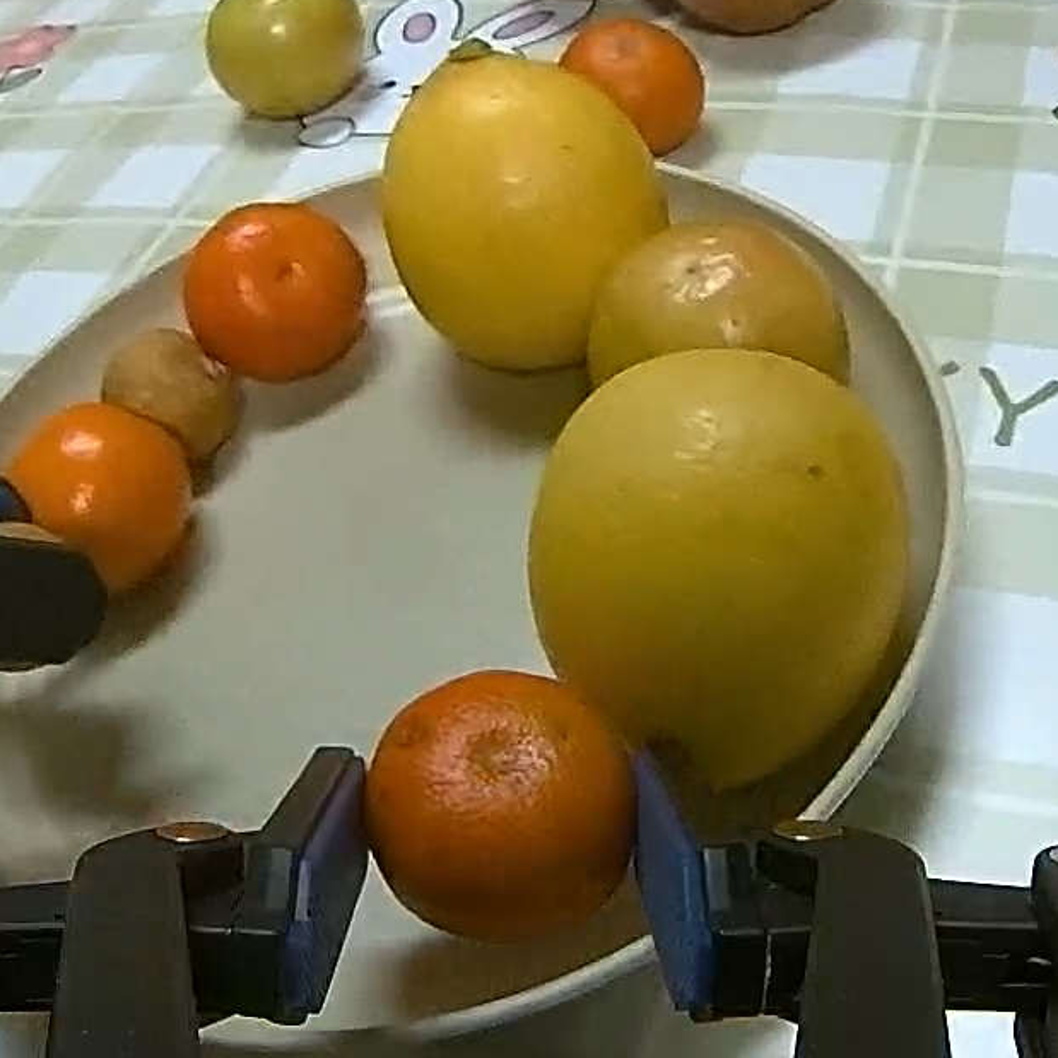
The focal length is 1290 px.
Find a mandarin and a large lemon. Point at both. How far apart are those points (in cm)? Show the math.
Mandarin: pixel (501, 804), depth: about 12.8 cm
Large lemon: pixel (715, 564), depth: about 16.0 cm
Offset in the image plane: about 3.5 cm
Depth offset = 16.0 - 12.8 = 3.2 cm
Distance = sqrt(offset in the image plane^2 + depth offset^2) = sqrt(3.5^2 + 3.2^2) = 4.7 cm
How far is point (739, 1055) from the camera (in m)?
0.163
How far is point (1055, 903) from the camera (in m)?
0.082
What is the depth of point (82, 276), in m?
0.342
